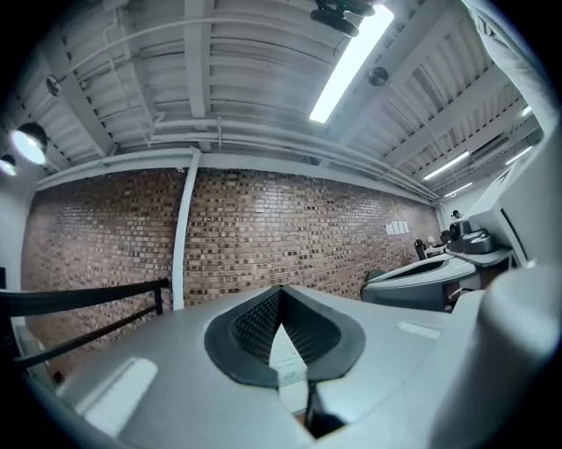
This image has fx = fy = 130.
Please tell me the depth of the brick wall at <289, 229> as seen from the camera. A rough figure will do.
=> Around 1.7 metres
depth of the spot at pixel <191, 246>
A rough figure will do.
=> Around 1.3 metres
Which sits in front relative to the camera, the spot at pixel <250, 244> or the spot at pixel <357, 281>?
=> The spot at pixel <250, 244>
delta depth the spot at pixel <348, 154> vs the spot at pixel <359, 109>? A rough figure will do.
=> Around 0.8 metres
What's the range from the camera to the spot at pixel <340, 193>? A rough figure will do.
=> Around 2.2 metres
